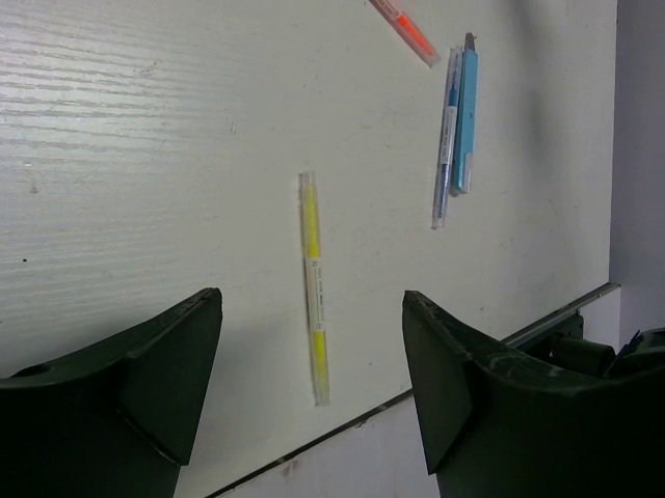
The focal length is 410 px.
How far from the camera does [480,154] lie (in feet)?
1.243

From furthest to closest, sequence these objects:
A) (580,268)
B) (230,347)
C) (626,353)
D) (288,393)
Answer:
1. (580,268)
2. (626,353)
3. (288,393)
4. (230,347)

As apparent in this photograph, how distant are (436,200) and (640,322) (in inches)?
22.29

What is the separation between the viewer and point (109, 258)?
185mm

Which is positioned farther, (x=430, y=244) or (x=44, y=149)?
(x=430, y=244)

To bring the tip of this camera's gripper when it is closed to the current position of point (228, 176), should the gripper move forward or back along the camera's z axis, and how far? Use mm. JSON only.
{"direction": "forward", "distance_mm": 70}

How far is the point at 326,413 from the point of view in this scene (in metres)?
0.277

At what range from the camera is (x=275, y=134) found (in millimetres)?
237

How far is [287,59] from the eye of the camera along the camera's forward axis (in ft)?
0.782

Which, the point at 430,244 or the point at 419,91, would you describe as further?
the point at 430,244

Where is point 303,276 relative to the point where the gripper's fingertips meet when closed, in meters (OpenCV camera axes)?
(-0.008, -0.002, 0.108)

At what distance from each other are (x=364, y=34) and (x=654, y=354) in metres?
0.406

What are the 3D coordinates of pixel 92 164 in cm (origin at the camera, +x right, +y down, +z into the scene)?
(-10.2, -3.9, 17.8)

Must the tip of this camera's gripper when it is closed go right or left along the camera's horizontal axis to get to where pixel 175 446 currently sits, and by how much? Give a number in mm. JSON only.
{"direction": "left", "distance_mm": 34}

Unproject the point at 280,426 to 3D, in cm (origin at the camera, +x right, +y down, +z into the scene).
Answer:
(-2.8, 10.8, 25.3)

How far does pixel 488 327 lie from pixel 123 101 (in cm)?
37.3

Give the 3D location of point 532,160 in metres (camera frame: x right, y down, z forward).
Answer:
(0.230, -0.103, 0.448)

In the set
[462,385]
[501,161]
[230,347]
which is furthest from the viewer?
[501,161]

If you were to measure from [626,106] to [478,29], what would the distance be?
42.4cm

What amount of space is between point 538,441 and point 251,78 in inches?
8.68

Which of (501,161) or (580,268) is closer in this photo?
(501,161)

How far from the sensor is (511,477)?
6.6 centimetres

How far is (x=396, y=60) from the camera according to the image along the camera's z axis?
11.72 inches

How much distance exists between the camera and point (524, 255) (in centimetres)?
45.1

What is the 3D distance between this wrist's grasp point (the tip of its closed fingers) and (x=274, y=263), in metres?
0.097

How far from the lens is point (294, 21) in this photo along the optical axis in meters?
0.240

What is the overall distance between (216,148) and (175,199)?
35 millimetres
